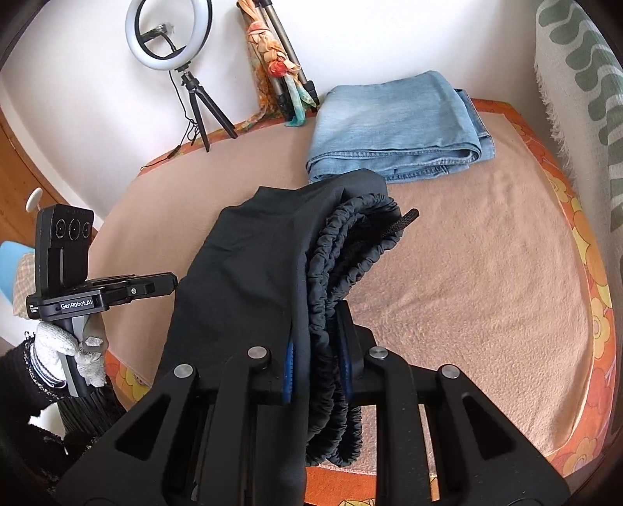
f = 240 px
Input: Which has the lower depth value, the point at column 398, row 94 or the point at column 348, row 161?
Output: point at column 348, row 161
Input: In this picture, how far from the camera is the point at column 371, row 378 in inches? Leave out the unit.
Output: 2.6
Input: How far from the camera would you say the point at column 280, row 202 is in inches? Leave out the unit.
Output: 10.7
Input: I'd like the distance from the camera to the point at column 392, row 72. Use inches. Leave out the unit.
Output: 14.9
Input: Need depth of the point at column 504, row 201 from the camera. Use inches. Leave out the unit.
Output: 8.4
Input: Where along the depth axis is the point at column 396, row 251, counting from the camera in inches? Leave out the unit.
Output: 8.9
